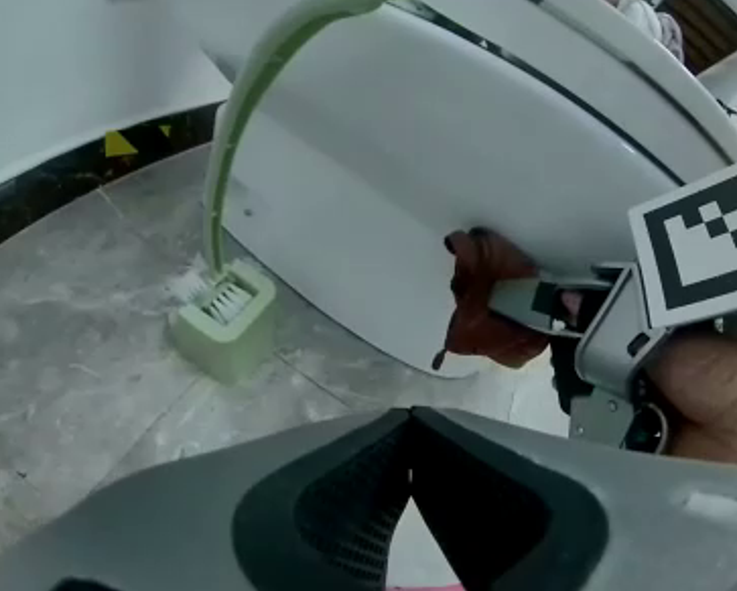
sensor-to-pale green brush holder at x=226, y=321 distance ... 30.6 cm
range the surface at x=193, y=248 to the pale green brush holder at x=226, y=321 ... 22.4 cm
camera depth of the surface at x=293, y=350 ... 42.2 cm
